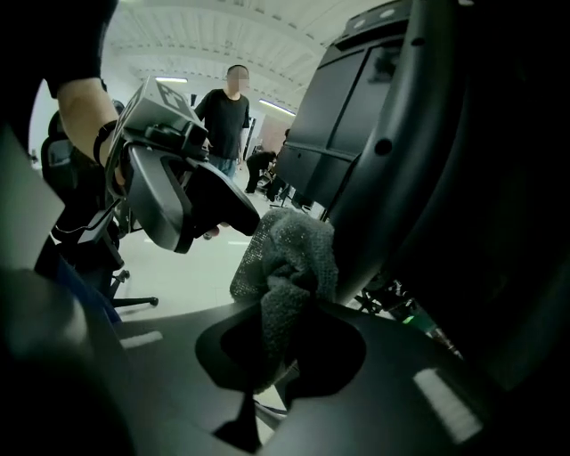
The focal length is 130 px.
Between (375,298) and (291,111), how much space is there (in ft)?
15.622

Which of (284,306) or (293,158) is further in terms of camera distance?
(293,158)

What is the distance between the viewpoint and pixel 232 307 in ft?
0.245

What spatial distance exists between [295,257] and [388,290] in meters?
1.297

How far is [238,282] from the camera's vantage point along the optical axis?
113mm

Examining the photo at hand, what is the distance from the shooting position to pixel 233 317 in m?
0.064

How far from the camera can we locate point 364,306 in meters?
1.203

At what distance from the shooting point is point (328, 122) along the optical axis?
0.925ft

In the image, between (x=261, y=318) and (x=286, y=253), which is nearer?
(x=261, y=318)

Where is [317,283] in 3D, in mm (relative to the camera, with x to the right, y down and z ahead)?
(24, 43, 98)

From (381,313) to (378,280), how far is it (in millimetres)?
840

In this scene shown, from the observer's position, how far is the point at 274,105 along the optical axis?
3.072 m

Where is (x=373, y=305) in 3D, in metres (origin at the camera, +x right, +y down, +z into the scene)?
(0.963, 0.858, 1.214)

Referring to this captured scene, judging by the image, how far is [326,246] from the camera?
10.3 cm

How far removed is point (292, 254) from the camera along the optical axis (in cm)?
10.5

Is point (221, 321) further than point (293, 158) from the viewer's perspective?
No

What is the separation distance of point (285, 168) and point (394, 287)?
1257mm
